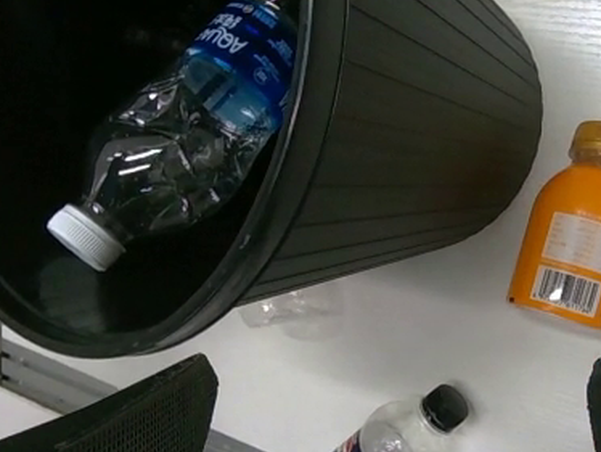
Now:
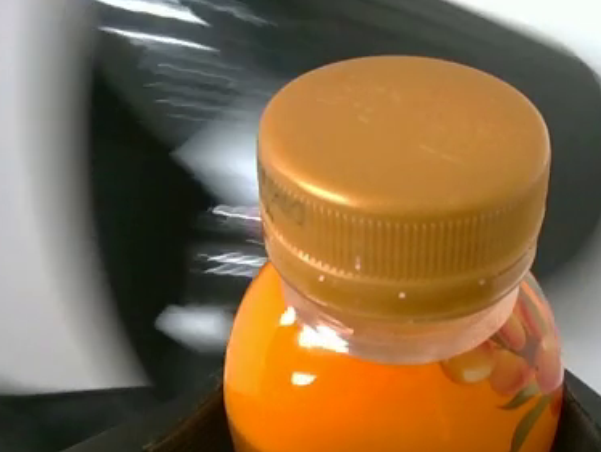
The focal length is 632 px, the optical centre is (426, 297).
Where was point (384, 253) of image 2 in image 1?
moved
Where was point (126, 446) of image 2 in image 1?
on the gripper
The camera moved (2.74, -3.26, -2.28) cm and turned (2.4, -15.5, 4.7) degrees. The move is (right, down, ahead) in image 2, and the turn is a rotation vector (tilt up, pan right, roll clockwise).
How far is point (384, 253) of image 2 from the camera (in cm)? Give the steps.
Same point in image 1: it moved, so can't triangulate
Depth by eye ≈ 8.0 cm
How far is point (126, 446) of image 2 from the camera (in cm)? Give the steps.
Same point in image 1: it moves with the camera, so can't triangulate
Depth by eye ≈ 9.2 cm
